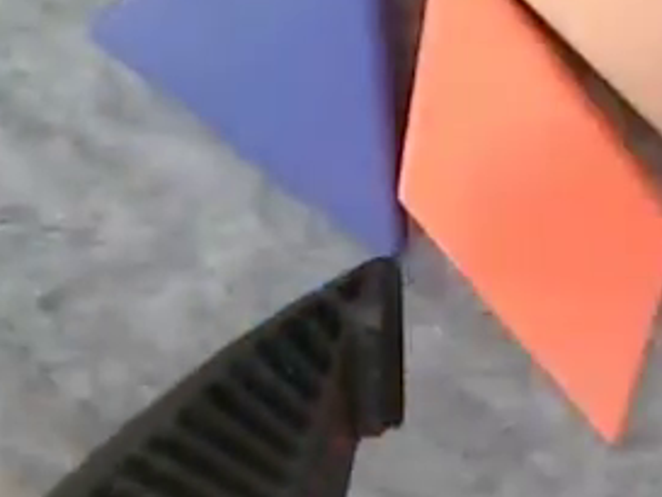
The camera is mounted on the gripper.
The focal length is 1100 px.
> What distance separates pixel (335, 233) from the dark blue triangle at (277, 25)? A rough figure will do.
35 millimetres
> What's the depth to the dark blue triangle at (277, 25)? A rough figure will do.
121 millimetres
> Looking at this photo, what's the depth of the orange parallelogram at (534, 183)? A rough figure will do.
127 millimetres
> How far away from the viewer does the tan triangle at (624, 15) sit? A rough figure will do.
115 millimetres
